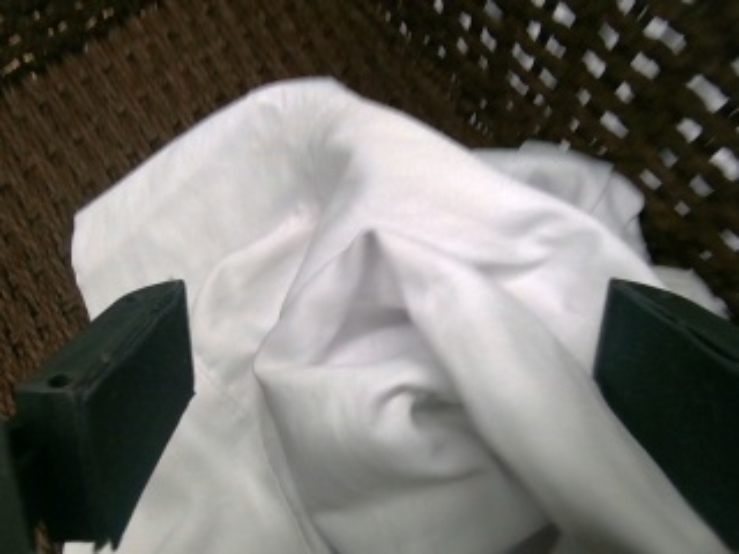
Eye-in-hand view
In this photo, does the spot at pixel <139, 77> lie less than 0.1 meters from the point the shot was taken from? no
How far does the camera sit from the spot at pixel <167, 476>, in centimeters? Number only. 16.1
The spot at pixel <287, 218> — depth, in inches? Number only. 7.2
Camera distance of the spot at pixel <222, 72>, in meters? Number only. 0.223
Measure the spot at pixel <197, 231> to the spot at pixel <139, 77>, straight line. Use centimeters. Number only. 9.2
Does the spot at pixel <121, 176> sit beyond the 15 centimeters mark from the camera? yes
